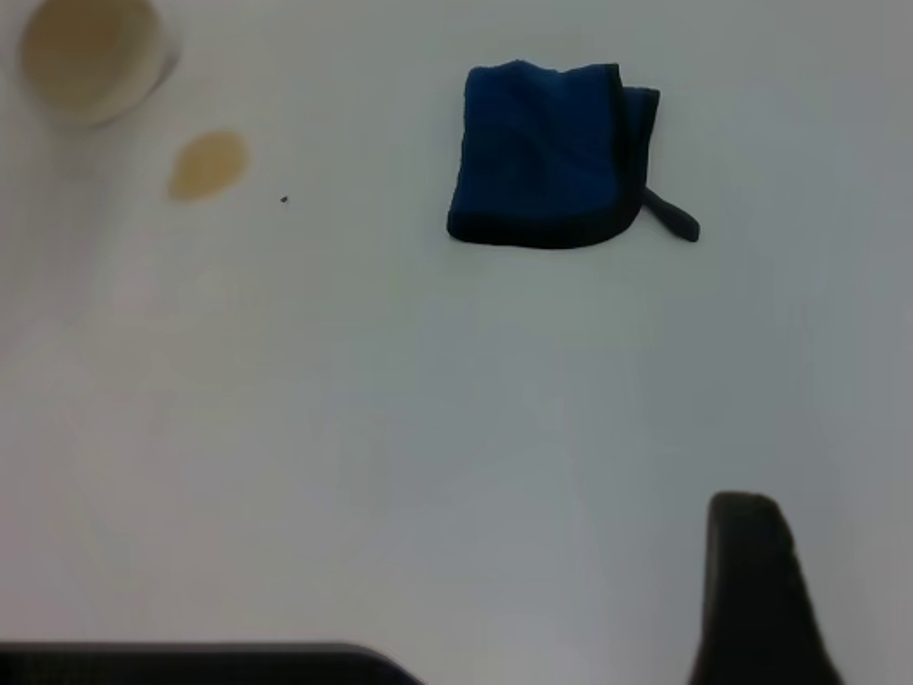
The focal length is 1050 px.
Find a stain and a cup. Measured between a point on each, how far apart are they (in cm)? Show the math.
Stain: pixel (213, 161), depth ≈ 61.6 cm
Cup: pixel (87, 40), depth ≈ 62.7 cm
Gap across the image ≈ 10.6 cm
Depth gap = 62.7 - 61.6 = 1.1 cm
Distance = √(gap across the image² + depth gap²) = √(10.6² + 1.1²) = 10.7 cm
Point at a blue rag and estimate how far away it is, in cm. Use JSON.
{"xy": [555, 147], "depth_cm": 59.1}
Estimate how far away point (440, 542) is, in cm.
48.5
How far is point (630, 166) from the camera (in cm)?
58.4
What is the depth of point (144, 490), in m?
0.51
